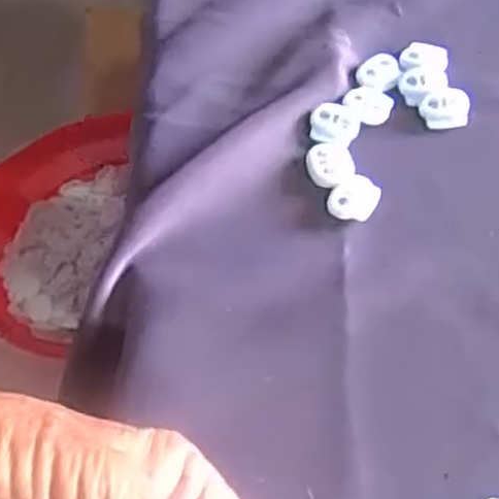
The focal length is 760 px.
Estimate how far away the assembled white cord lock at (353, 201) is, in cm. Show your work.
Endpoints: (327, 198), (380, 198)
True size: about 2.3 cm
Size in pixels = 380 - 327 = 53 px
Distance from the camera = focal length * true size / size in pixels = 760 * 2.3 / 53 = 33.0 cm
